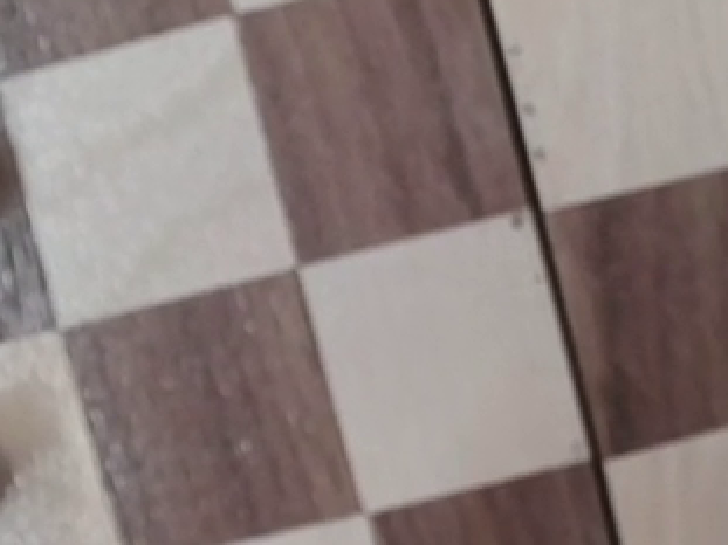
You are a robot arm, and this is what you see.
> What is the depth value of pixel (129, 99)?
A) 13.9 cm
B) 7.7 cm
A
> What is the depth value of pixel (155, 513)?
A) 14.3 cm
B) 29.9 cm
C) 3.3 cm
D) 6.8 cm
A
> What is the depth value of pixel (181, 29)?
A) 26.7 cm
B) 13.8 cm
B
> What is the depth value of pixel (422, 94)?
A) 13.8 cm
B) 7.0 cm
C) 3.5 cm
A
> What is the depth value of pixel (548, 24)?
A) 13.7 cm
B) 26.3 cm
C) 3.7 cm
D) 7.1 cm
A
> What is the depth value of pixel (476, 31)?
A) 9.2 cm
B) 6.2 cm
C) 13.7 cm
C
